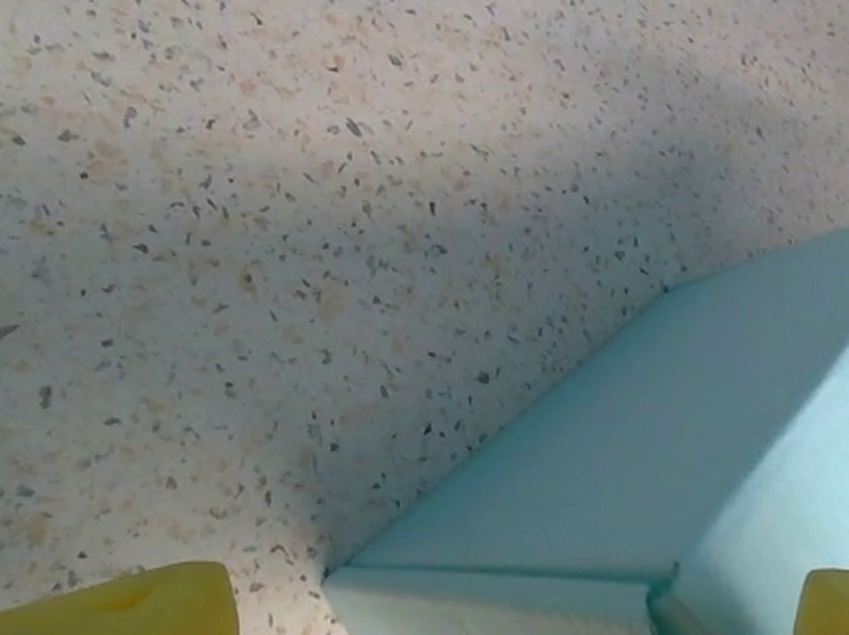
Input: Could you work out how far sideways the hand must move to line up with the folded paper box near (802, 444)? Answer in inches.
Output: 1.7 inches right, roughly.
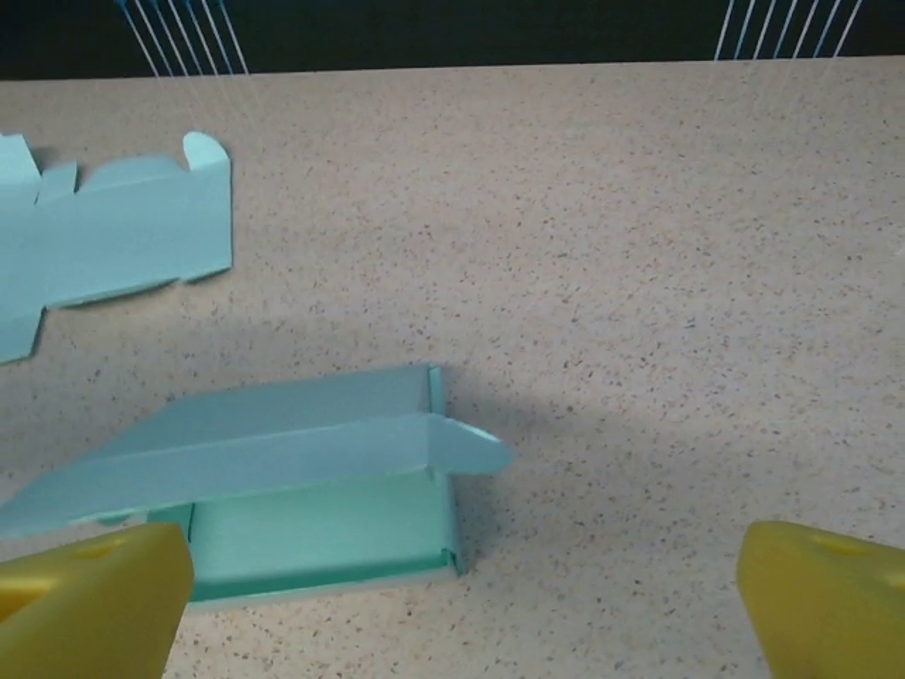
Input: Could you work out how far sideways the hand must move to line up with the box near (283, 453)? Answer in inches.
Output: 2.4 inches left, roughly.
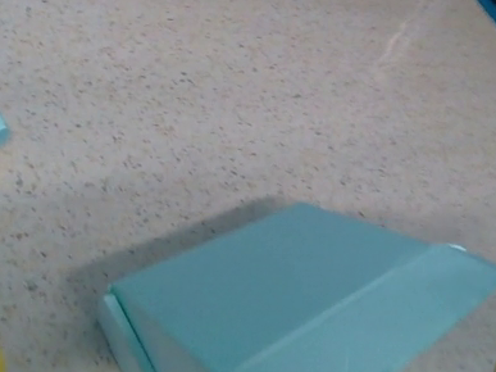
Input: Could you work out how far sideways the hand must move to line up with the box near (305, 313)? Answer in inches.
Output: 1.0 inches right, roughly.
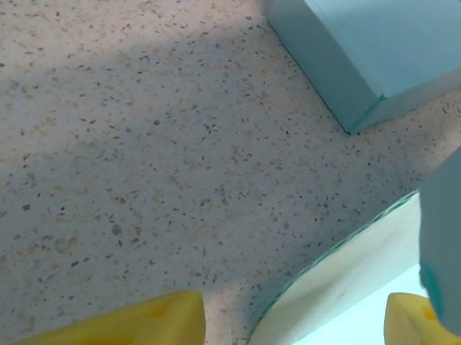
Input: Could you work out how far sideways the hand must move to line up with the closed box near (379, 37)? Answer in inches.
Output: 2.1 inches right, roughly.
